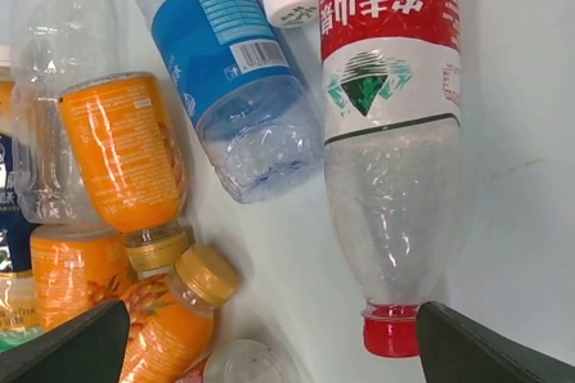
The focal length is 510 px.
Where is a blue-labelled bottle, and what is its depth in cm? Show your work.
Pixel: (252, 115)
Opposite edges: (174, 79), (274, 33)
Apparent size = √((274 − 174)² + (79 − 33)²) = 110 px
Real size ≈ 5.7 cm
Depth = focal length × real size ÷ apparent size = 510 × 5.7 ÷ 110 = 26.4 cm
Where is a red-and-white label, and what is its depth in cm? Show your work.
Pixel: (390, 18)
Opposite edges: (322, 41), (458, 38)
Apparent size = √((458 − 322)² + (41 − 38)²) = 136 px
Real size ≈ 5.8 cm
Depth = focal length × real size ÷ apparent size = 510 × 5.8 ÷ 136 = 21.8 cm
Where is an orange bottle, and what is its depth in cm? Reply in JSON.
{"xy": [173, 306], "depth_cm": 29.6}
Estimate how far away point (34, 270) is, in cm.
34.2
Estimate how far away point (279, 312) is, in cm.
31.5
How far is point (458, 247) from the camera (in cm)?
25.7
